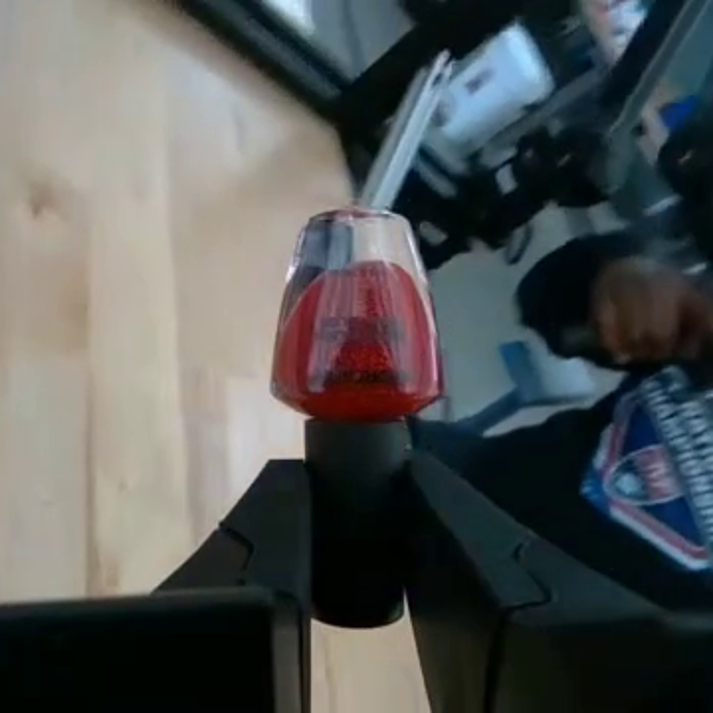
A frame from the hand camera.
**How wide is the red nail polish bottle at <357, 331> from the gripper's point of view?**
I'd put it at 0.023 meters.

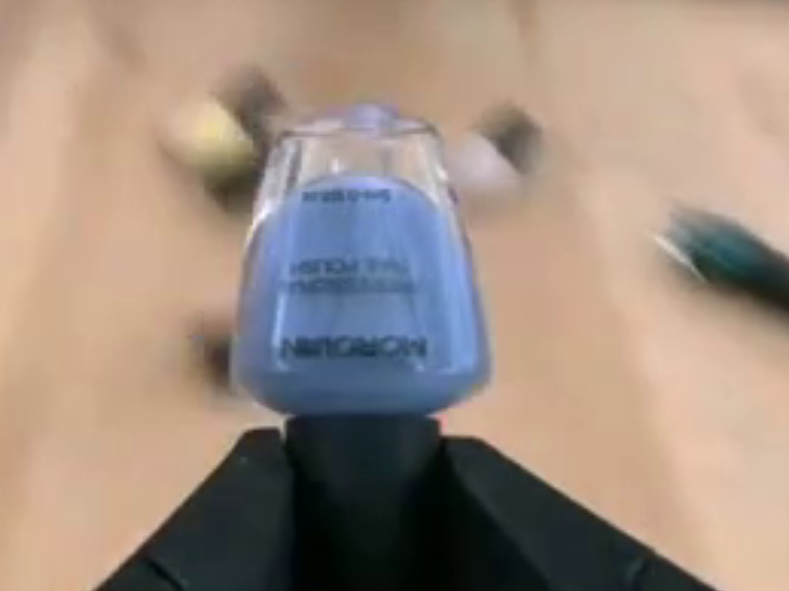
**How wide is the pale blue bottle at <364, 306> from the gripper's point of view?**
I'd put it at 0.023 meters.

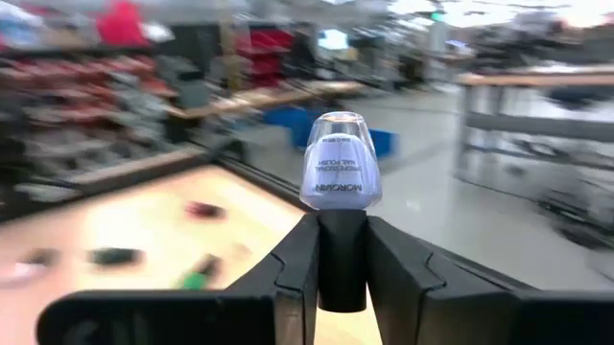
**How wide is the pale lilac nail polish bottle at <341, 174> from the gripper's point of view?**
I'd put it at 0.023 meters.

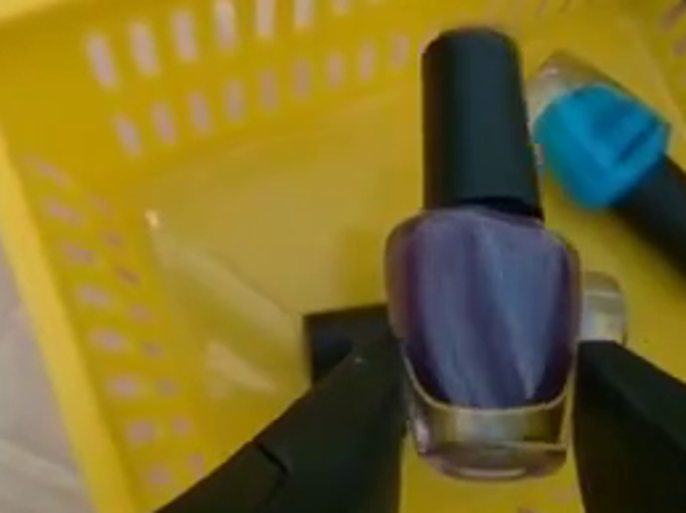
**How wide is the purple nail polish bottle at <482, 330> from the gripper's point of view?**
I'd put it at 0.022 meters.

